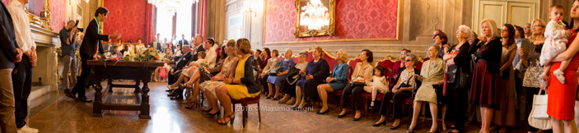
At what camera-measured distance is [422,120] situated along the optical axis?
4715mm

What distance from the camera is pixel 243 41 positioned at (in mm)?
4209

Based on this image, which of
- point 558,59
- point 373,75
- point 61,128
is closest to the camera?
point 558,59

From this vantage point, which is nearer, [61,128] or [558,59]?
[558,59]

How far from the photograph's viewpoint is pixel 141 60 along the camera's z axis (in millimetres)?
4491

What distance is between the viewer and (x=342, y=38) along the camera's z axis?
7745 mm

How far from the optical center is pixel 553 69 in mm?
2759

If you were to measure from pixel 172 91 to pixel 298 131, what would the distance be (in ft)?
12.2

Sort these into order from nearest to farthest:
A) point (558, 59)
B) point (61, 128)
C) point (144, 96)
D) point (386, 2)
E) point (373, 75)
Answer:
point (558, 59), point (61, 128), point (144, 96), point (373, 75), point (386, 2)

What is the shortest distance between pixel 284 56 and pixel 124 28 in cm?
750

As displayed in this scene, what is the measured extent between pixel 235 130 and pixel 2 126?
6.54 ft

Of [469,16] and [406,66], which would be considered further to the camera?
[469,16]

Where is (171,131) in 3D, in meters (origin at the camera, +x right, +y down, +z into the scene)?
(-1.14, 0.63, 3.80)

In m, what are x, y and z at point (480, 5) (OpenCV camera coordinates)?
(2.95, -0.95, 6.26)

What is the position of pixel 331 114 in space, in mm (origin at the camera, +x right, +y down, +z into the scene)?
(562, 649, 5402)

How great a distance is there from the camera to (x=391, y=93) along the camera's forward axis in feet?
15.2

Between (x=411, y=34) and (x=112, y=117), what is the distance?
4.64 m

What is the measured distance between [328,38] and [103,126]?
512cm

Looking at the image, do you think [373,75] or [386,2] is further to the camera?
[386,2]

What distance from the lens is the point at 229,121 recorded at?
4.48 metres

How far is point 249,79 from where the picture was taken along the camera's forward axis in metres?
4.25

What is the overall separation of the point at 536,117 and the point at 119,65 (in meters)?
4.02

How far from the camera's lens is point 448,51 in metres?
4.85
